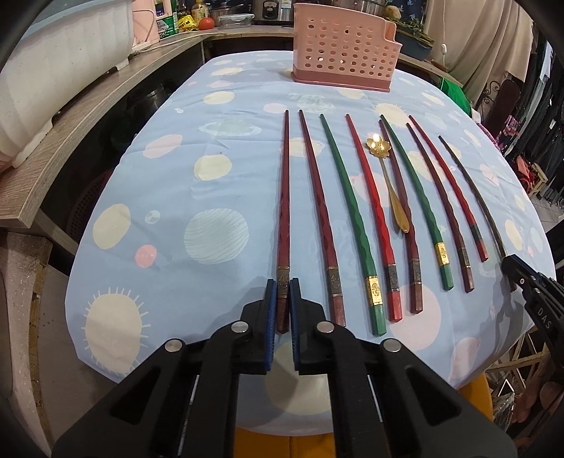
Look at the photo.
Which is closer: the dark red chopstick at (x=283, y=218), the surface at (x=247, y=170)?
The dark red chopstick at (x=283, y=218).

Work out whether the surface at (x=287, y=315) or the surface at (x=113, y=123) is the more distant one.
The surface at (x=113, y=123).

Figure out whether the surface at (x=154, y=217) or the surface at (x=169, y=290) is nearer the camera.
The surface at (x=169, y=290).

What's the range from the camera to the surface at (x=335, y=97)?
Approx. 10.7 inches.

What's the distance to the surface at (x=387, y=62) from the camera position?
Approx. 10.3 inches.

